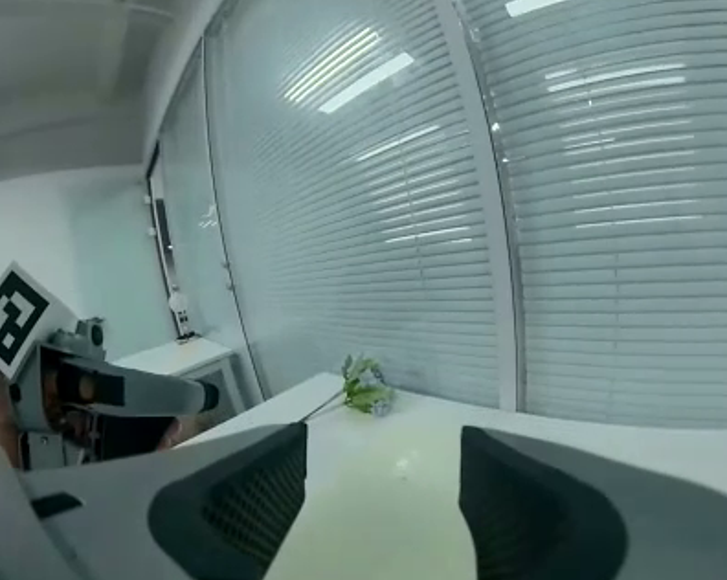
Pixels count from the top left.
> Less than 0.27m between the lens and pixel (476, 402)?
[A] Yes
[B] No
B
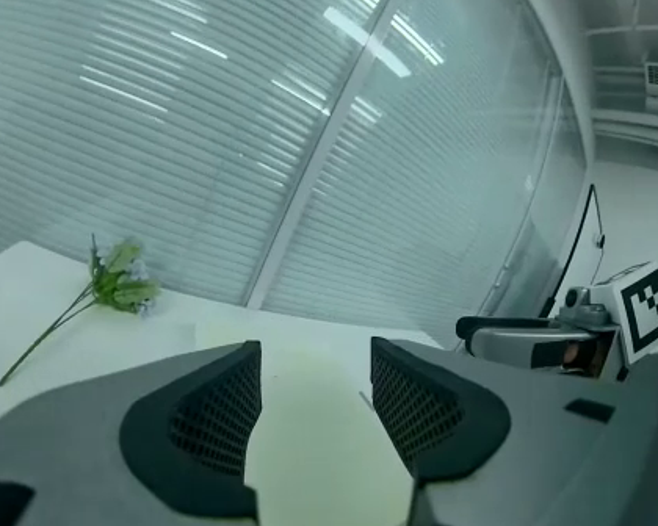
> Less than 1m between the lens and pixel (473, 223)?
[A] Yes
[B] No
A
